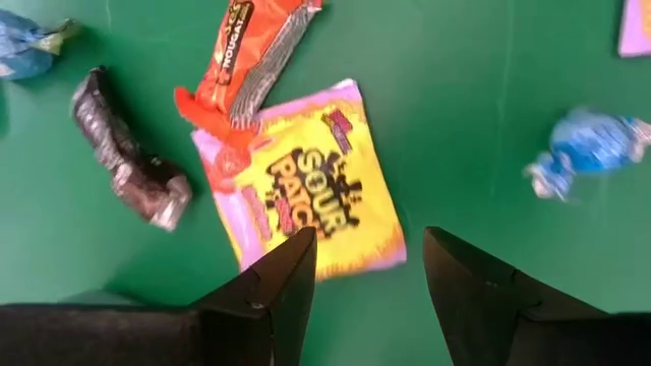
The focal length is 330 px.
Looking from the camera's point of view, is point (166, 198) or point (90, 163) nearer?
point (166, 198)

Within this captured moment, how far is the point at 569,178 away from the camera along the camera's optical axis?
4.34 inches

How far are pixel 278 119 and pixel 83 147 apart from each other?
114 mm

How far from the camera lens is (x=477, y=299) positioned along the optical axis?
70mm

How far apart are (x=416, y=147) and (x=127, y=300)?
17.5cm

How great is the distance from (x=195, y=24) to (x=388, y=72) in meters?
0.09

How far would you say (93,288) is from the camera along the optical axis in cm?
19.1

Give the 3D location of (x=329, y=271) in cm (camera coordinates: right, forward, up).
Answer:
(0.0, 14.3, -3.7)

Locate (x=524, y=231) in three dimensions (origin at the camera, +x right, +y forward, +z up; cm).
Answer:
(8.0, 13.4, -1.8)

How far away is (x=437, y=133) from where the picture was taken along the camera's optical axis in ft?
0.44

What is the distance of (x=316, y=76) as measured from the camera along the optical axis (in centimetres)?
14.0

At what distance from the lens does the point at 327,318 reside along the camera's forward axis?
0.16m

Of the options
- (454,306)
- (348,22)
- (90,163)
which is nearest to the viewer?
(454,306)

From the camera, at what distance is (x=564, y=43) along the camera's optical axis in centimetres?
11.8

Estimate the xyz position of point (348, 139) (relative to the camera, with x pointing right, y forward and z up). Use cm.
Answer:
(0.8, 13.2, 1.9)

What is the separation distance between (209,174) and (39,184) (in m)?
0.12

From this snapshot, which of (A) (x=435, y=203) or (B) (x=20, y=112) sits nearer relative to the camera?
(A) (x=435, y=203)

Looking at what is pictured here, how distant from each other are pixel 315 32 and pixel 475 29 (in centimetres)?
6.3

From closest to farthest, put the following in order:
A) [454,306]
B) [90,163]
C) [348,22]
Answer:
[454,306]
[348,22]
[90,163]

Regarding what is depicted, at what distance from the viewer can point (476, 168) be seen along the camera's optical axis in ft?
0.44

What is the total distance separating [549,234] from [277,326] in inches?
4.74

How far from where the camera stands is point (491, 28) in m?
0.12
